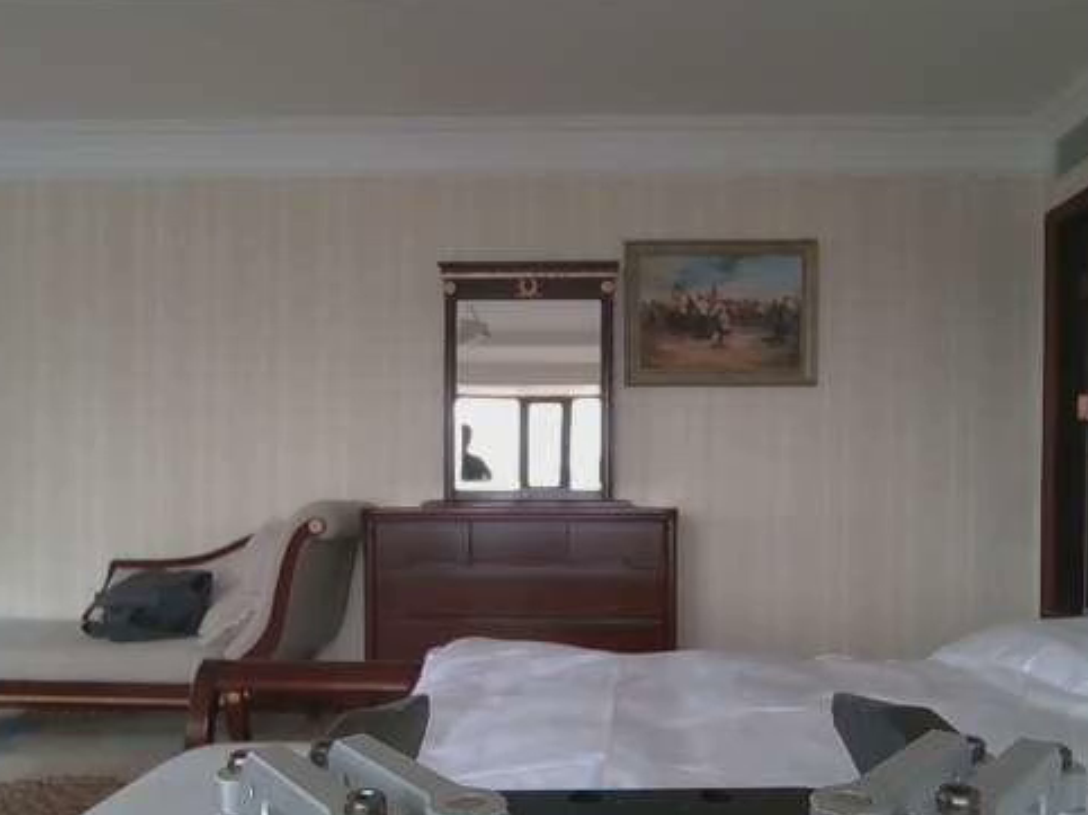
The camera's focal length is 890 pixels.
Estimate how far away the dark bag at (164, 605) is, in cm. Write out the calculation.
Actual size ~ 43.7 cm
Opposite edges: (91, 605), (208, 605)
Size in the image = 208 - 91 = 117 px
Distance from the camera = focal length * actual size / size in the image = 890 * 43.7 / 117 = 332.4 cm
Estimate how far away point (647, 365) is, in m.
3.707
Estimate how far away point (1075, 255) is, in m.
3.527
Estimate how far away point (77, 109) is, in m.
3.550
